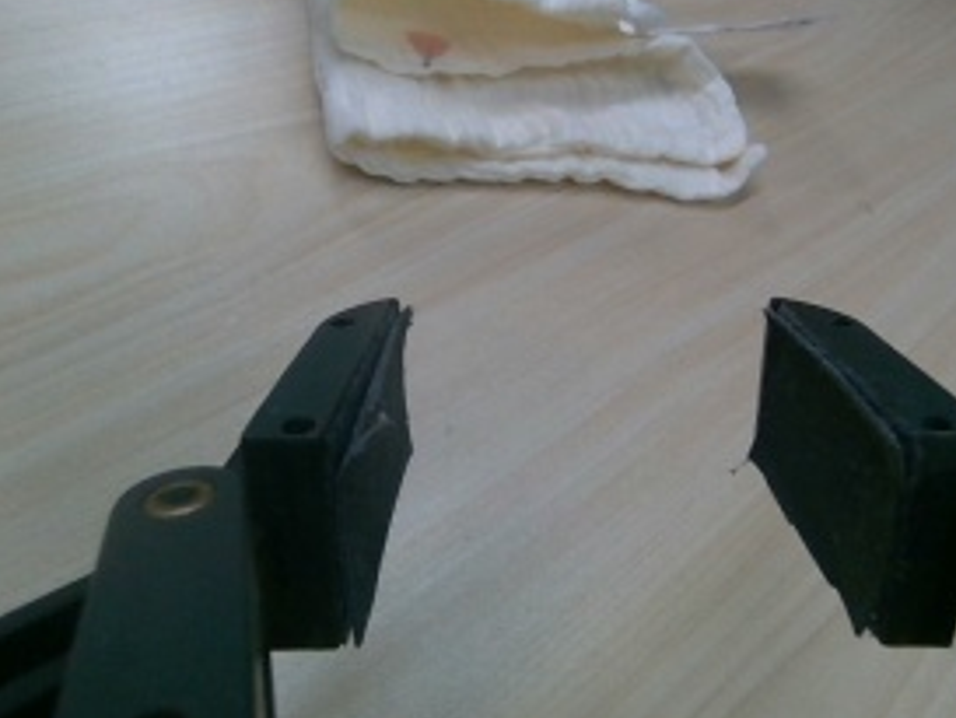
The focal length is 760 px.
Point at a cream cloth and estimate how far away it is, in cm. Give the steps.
Pixel: (488, 82)
Edge pixels: (313, 43), (691, 43)
Apparent size = 691 - 313 = 378 px
True size ~ 12.0 cm
Distance from the camera = focal length * true size / apparent size = 760 * 12.0 / 378 = 24.1 cm
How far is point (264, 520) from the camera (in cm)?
7.0
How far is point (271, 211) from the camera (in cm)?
19.2
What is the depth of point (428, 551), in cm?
14.8
